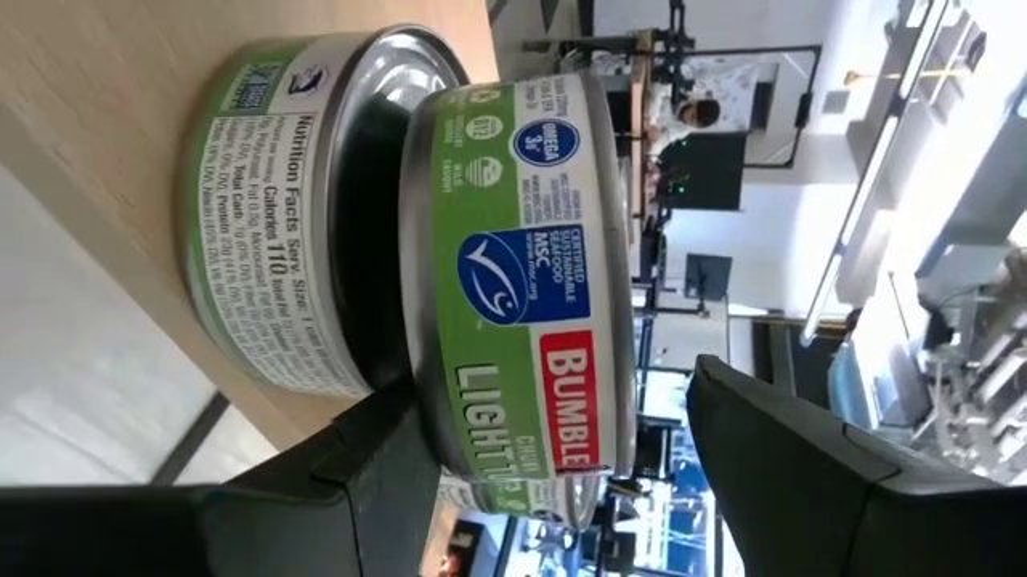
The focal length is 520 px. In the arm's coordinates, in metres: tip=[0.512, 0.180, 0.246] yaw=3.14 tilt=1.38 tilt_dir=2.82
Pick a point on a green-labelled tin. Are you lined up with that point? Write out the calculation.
Green-labelled tin: at (514, 273)
Spot straight below the gripper: (353, 351)
Gap right in the image ~ -0.009 m (measured in the arm's xy plane; from this camera angle, the point appears right of the landing spot)
Gap up in the image ~ 0.033 m
Image right, in the arm's axes = (cos(yaw), sin(yaw)) = (cos(3.14), sin(3.14)) = (-1.000, 0.002)
Image up, in the arm's axes = (-sin(yaw), cos(yaw)) = (-0.002, -1.000)
Move = gap right * image right + gap up * image up = -0.009 * (-1.000, 0.002) + 0.033 * (-0.002, -1.000) = (0.009, -0.033) m
Goal = tip + move = (0.512, 0.180) + (0.009, -0.033) = (0.521, 0.147) m
Distance to move = sqrt(0.009**2 + (-0.033)**2) = 0.034 m
Lined up (within 0.02 m)? 0.034 >= 0.02, so no
